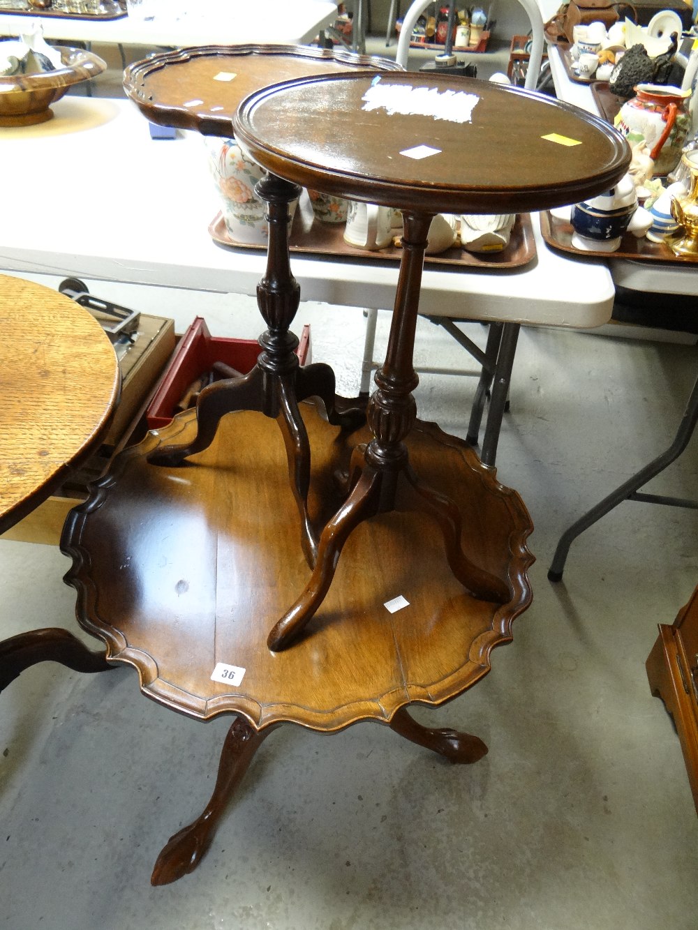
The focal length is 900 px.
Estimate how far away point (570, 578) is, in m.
1.801
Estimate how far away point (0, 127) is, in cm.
165.7
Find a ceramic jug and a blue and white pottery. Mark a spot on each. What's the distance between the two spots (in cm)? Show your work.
Ceramic jug: pixel (239, 192), depth: about 120.0 cm
Blue and white pottery: pixel (604, 218), depth: about 121.3 cm
Difference across the image: about 49.2 cm
Depth difference = 121.3 - 120.0 = 1.3 cm
Total distance = sqrt(difference across the image^2 + depth difference^2) = sqrt(49.2^2 + 1.3^2) = 49.2 cm
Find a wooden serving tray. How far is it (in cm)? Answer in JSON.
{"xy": [340, 248], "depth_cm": 124.8}
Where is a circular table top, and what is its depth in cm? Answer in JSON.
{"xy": [248, 571], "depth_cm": 119.1}
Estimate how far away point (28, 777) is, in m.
1.443
